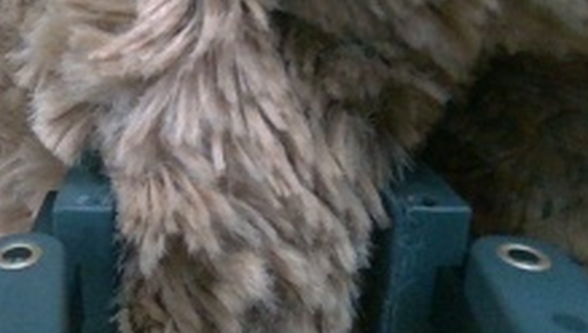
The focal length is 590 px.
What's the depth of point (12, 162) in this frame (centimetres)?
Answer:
approximately 10.2cm
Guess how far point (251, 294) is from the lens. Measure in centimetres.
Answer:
approximately 7.5cm
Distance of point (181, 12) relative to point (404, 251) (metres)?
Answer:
approximately 0.042m
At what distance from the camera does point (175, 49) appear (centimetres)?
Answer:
approximately 7.2cm
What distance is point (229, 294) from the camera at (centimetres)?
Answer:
approximately 7.5cm
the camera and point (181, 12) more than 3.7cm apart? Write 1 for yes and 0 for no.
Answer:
1
